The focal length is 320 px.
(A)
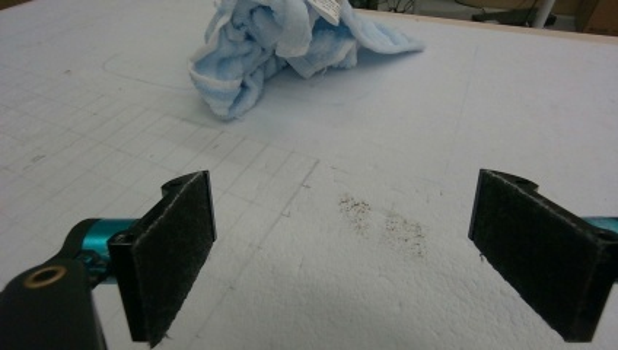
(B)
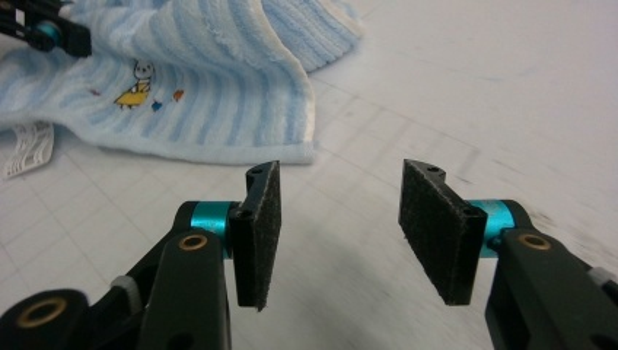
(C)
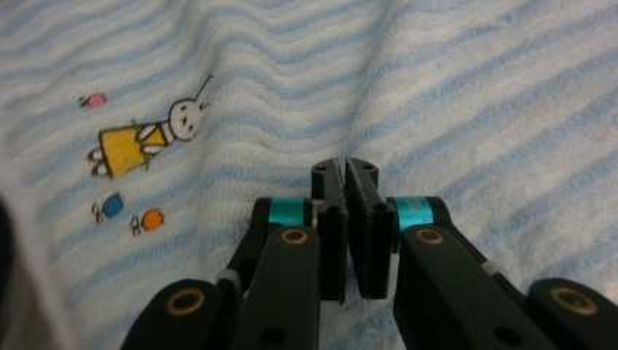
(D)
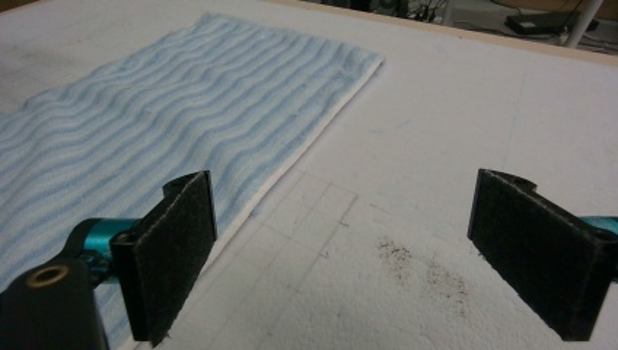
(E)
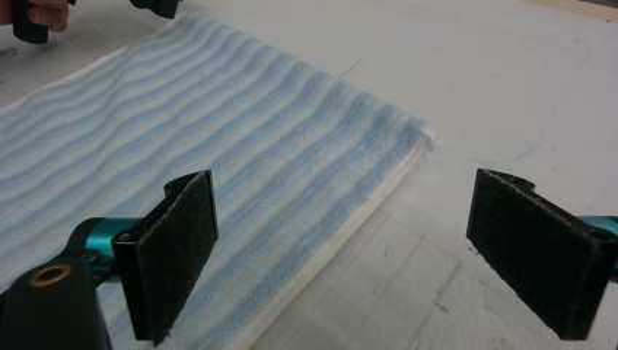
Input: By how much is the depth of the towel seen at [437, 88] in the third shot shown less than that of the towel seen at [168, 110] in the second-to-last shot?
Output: 12.2 cm
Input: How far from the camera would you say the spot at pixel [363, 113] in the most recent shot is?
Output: about 21.2 cm
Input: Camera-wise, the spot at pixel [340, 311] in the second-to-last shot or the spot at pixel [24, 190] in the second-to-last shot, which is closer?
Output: the spot at pixel [340, 311] in the second-to-last shot
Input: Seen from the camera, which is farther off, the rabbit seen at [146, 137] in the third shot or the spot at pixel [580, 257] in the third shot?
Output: the rabbit seen at [146, 137] in the third shot
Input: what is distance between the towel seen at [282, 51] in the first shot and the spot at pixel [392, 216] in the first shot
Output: about 13.8 cm
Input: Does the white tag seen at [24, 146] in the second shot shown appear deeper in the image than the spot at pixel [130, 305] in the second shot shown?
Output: yes
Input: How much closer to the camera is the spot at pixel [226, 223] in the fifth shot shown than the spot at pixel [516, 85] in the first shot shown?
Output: 8.6 cm
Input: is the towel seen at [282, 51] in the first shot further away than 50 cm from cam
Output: no
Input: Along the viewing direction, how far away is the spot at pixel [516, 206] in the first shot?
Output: about 8.0 cm
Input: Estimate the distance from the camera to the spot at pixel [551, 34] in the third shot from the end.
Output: about 15.7 cm
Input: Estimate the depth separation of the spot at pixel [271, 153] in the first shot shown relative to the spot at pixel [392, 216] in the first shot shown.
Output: about 4.2 cm
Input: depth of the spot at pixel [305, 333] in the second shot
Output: about 12.0 cm
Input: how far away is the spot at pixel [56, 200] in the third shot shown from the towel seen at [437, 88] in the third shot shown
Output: about 18.7 cm
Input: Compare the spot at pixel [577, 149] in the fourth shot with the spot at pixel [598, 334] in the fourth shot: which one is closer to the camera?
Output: the spot at pixel [598, 334] in the fourth shot
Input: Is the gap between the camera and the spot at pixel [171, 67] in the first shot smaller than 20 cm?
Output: no
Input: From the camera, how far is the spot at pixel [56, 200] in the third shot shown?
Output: about 14.6 cm
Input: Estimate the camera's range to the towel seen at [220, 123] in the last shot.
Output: about 21.8 cm
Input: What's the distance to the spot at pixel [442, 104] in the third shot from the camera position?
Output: about 14.9 cm
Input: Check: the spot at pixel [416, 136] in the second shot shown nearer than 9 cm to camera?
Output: no
